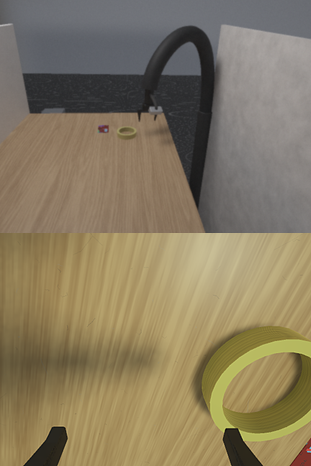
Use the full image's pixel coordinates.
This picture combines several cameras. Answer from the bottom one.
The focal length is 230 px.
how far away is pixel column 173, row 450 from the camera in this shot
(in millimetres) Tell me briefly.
Looks like 224 millimetres.
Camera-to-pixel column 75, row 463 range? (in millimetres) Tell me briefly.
Roughly 221 millimetres.
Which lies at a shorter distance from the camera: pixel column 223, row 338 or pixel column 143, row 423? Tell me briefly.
The nearer one is pixel column 223, row 338.
